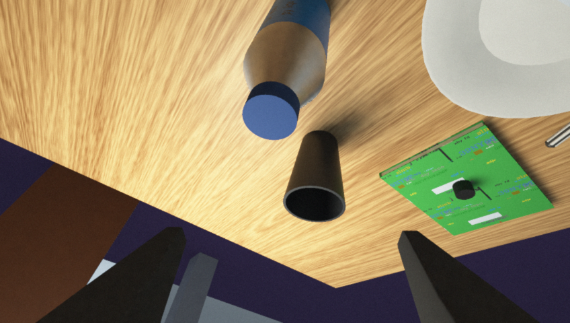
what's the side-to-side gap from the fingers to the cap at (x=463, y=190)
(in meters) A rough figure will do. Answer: Looks like 0.23m to the right.
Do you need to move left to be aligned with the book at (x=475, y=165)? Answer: No
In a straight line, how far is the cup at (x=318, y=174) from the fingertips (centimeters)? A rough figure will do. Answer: Approximately 18cm.
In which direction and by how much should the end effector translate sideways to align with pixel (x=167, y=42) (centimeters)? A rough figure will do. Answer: 14cm to the left, roughly.
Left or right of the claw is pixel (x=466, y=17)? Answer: I'd say right.
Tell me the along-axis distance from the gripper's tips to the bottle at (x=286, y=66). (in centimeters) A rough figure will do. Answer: I'd say 8cm.
